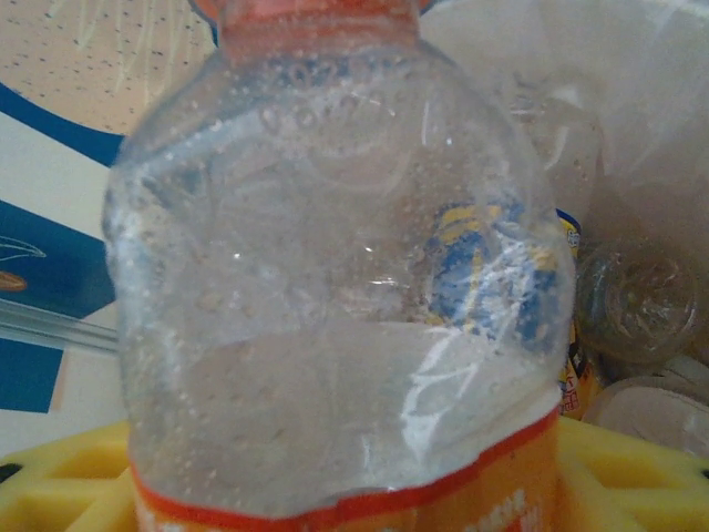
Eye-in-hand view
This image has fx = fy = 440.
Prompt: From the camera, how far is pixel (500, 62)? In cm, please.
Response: 19.3 centimetres

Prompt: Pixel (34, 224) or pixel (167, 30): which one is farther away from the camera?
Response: Pixel (34, 224)

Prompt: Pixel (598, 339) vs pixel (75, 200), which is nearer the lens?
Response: Pixel (598, 339)

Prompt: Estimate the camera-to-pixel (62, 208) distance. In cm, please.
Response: 45.8 centimetres

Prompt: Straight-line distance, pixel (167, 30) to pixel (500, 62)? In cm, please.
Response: 23.2 centimetres

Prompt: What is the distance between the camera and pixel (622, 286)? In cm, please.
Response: 22.5 centimetres

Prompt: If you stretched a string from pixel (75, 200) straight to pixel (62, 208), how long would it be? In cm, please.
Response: 2.5 centimetres

